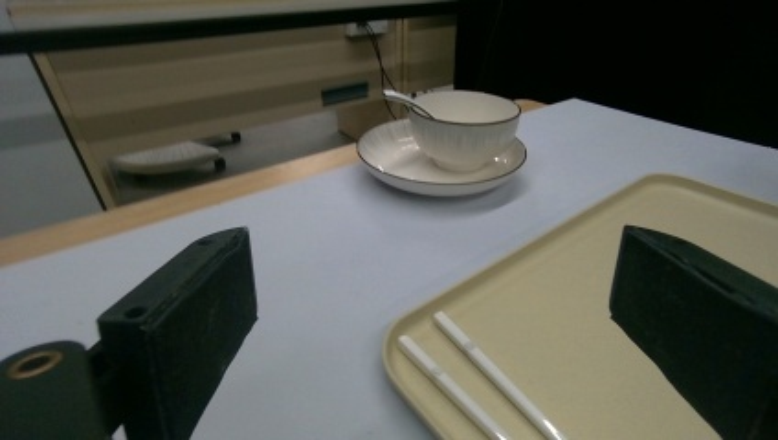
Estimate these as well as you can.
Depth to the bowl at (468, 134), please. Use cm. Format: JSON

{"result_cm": 36.7}

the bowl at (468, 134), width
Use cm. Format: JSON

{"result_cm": 10.3}

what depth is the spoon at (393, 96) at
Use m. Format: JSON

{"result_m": 0.390}

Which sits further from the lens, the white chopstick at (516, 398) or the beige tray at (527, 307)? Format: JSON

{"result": "beige tray"}

